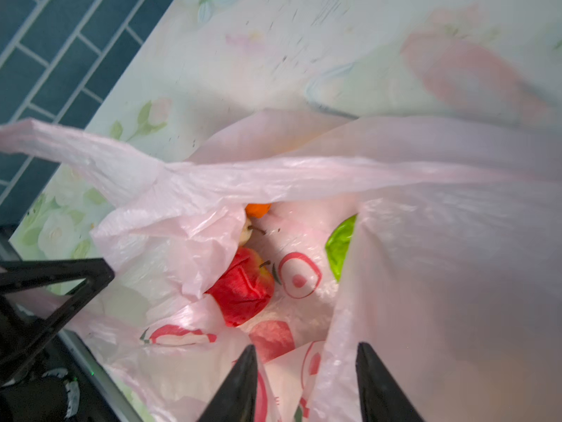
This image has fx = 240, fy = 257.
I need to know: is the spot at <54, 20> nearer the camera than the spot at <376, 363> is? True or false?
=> False.
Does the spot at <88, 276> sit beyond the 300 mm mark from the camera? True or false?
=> False.
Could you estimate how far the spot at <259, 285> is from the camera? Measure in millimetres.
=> 229 mm.
